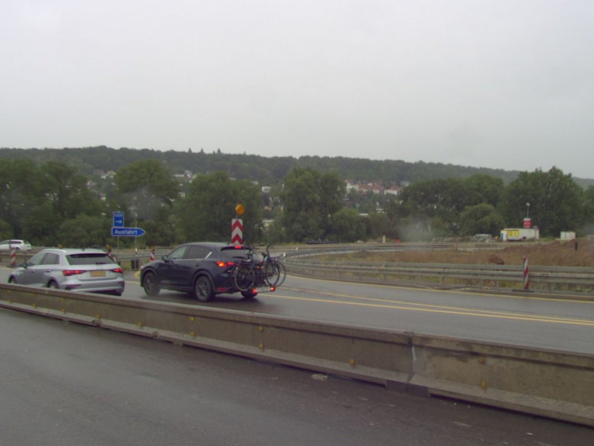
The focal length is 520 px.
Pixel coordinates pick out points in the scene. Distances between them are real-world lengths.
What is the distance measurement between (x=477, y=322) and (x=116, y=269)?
8.56 metres

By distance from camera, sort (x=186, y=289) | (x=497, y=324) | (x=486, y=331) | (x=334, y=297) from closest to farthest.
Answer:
(x=486, y=331), (x=497, y=324), (x=186, y=289), (x=334, y=297)

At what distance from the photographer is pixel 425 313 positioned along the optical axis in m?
11.9

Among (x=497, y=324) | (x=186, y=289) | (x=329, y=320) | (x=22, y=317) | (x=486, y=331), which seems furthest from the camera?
(x=186, y=289)

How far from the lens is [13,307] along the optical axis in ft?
40.9

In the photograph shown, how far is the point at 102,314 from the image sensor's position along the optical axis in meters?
9.65

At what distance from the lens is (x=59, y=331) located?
10164 millimetres

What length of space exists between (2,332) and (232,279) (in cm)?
547

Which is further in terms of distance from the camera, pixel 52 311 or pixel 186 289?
pixel 186 289

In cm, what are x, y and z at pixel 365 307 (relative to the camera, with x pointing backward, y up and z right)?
(-1305, -209, 172)

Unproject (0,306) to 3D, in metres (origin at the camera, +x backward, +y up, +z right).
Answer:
(-13.16, -2.02, -7.35)

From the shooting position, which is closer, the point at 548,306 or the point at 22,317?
the point at 22,317

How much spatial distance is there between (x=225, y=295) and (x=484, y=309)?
6.56 m

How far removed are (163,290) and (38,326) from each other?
5485 mm

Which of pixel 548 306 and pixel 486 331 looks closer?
pixel 486 331

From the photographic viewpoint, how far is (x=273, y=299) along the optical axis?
15.3 m

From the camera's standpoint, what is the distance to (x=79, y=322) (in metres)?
10.2

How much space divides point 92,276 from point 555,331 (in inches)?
401

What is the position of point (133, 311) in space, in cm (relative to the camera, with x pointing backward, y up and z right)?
(-902, -149, -280)

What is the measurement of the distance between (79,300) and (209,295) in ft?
14.3

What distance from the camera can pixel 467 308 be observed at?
12.7m

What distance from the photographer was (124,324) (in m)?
9.04

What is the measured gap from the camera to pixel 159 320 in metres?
8.38
